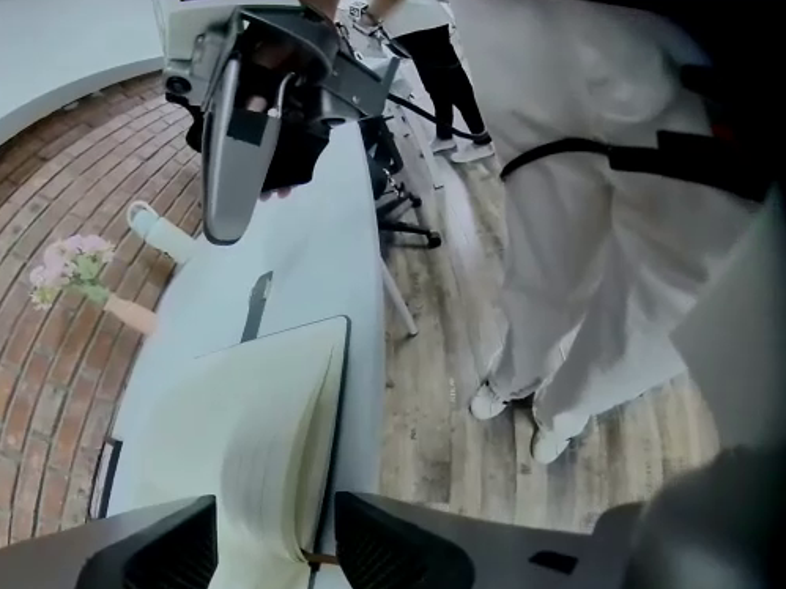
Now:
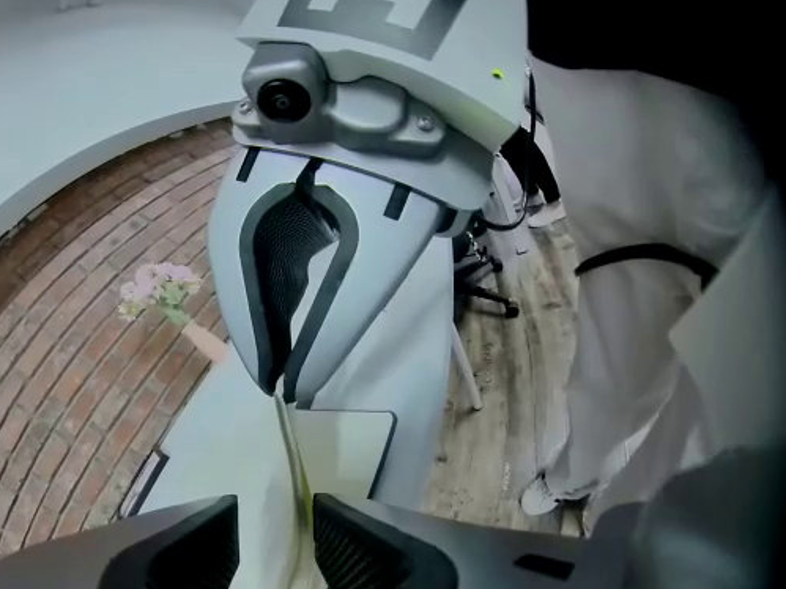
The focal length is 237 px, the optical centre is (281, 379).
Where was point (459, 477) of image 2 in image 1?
[408, 399]
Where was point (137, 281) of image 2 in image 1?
[46, 262]
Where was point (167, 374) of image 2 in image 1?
[99, 358]
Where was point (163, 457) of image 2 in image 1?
[115, 444]
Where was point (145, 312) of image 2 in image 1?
[61, 296]
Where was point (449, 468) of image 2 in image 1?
[398, 392]
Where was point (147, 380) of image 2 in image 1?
[79, 370]
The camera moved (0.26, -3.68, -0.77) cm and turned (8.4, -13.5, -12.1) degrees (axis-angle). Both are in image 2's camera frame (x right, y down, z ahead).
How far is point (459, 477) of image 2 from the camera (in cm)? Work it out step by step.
Match in image 1: (408, 399)
Lens distortion: too large to triangulate
Depth by eye ≈ 66.4 cm
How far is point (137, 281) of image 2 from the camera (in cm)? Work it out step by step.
Match in image 1: (46, 262)
Lens distortion: too large to triangulate
Depth by eye ≈ 46.2 cm
